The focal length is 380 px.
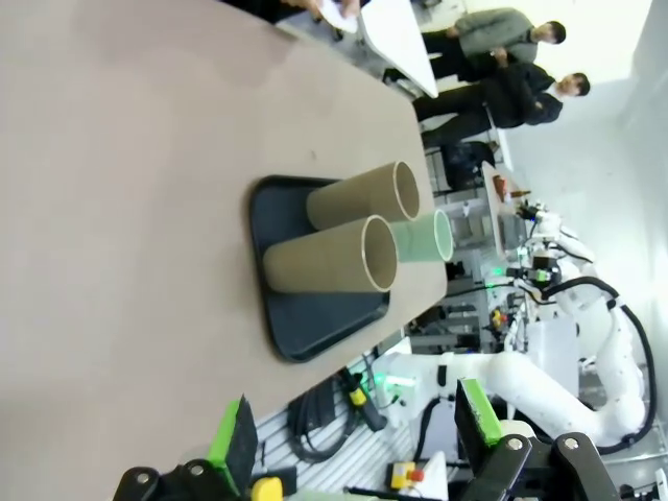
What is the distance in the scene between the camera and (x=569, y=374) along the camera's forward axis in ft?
6.349

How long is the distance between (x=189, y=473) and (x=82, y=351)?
10.76 inches

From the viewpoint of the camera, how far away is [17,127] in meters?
0.242

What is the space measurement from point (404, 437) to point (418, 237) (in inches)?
30.28

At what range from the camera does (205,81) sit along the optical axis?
438 millimetres

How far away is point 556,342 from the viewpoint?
6.969ft

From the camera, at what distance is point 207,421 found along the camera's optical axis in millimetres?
383

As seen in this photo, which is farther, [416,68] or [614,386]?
[416,68]

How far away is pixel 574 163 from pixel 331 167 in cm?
491.0

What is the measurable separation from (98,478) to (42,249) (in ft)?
0.711

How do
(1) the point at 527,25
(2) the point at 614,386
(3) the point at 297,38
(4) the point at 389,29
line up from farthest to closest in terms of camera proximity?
(1) the point at 527,25 > (4) the point at 389,29 > (2) the point at 614,386 > (3) the point at 297,38

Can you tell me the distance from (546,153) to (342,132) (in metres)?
4.812

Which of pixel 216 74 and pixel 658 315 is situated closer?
pixel 216 74

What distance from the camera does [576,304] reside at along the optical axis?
0.915m

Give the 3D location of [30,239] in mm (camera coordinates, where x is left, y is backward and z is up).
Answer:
(261, -254, 15)

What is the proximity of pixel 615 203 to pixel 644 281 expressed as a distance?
1.105m

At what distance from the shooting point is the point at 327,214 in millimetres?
560

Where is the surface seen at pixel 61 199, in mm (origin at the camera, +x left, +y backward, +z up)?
(248, -282, 52)

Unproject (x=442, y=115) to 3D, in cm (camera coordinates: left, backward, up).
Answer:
(-79.9, -259.8, 104.2)

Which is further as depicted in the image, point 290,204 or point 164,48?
point 290,204

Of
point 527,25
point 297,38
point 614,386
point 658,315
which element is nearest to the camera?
point 297,38

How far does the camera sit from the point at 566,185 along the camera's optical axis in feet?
14.235

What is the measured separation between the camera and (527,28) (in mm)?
2058
